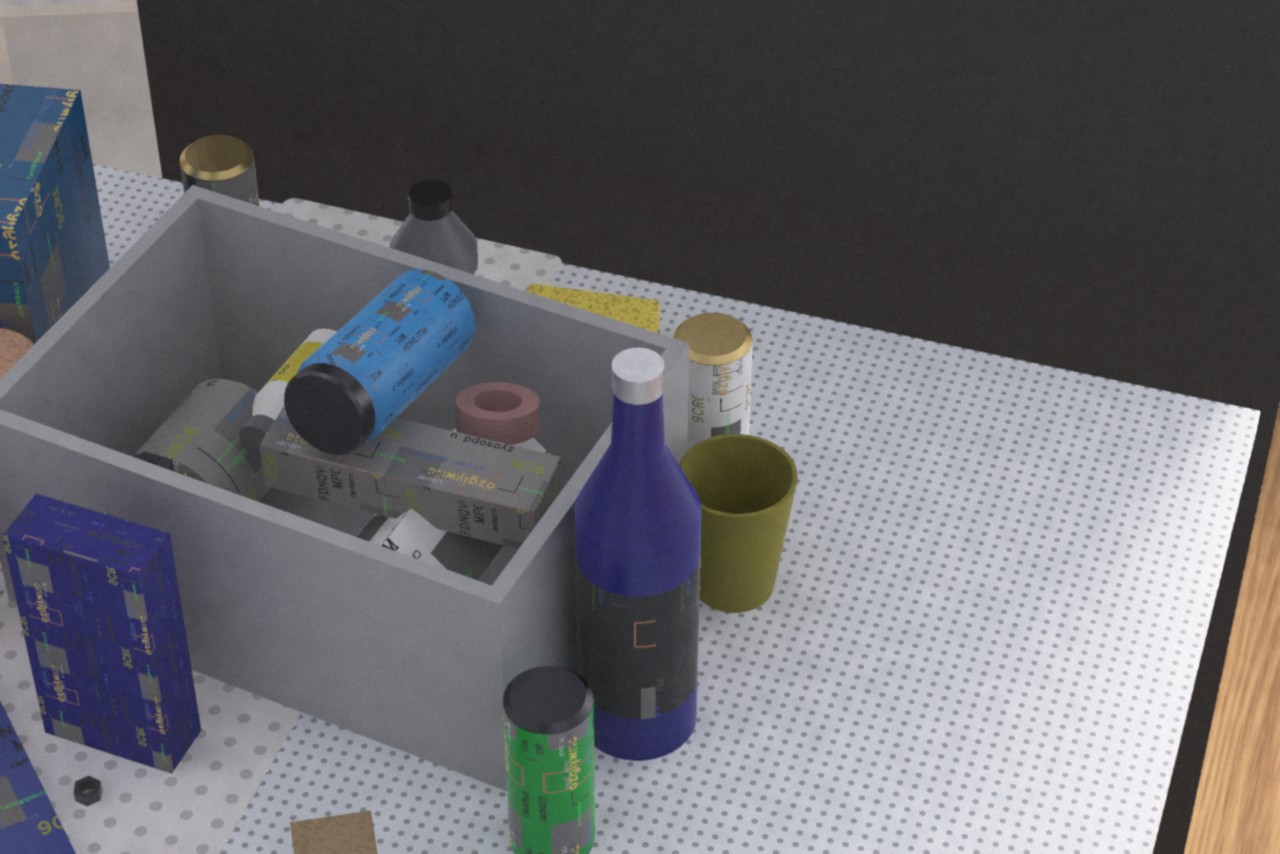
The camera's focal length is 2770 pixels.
<question>Check whether the distance from the camera to the cup at (740, 539) is below 10 ft. Yes or no?</question>
<answer>Yes</answer>
<question>Check whether the distance from the camera to the box at (104, 631) is below 2.4 ft. Yes or no?</question>
<answer>No</answer>
<question>Check whether the distance from the camera to pixel (1004, 426) is below 3.5 ft. Yes or no?</question>
<answer>No</answer>
<question>Check whether the distance from the camera to pixel (507, 659) is below 10 ft. Yes or no?</question>
<answer>Yes</answer>
